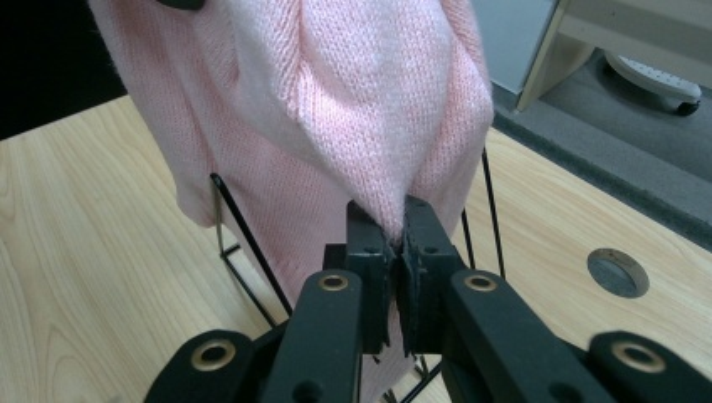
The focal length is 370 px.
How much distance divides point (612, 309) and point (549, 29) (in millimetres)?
1193

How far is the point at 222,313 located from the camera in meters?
0.293

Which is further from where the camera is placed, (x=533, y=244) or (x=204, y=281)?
(x=533, y=244)

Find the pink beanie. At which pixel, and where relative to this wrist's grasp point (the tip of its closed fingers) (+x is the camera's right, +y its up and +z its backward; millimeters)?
(370, 108), offset (-5, 30, 22)

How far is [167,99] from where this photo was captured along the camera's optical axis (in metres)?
0.148

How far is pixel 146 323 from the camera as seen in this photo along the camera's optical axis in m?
0.286

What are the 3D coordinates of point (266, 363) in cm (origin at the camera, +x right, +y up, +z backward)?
(-1.5, -2.8, -6.3)

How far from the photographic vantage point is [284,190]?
0.546ft

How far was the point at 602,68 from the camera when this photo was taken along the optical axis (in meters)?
1.627

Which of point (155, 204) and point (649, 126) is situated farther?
point (649, 126)

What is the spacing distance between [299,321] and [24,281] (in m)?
0.372

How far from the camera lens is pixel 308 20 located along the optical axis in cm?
8.7

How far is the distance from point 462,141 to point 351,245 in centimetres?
4.9

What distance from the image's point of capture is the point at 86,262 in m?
0.321

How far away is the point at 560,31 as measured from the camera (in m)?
1.194

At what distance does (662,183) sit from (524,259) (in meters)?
1.210

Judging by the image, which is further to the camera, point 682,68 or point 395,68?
point 682,68

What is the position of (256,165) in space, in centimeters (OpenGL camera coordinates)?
(-4.5, 1.6, -16.6)
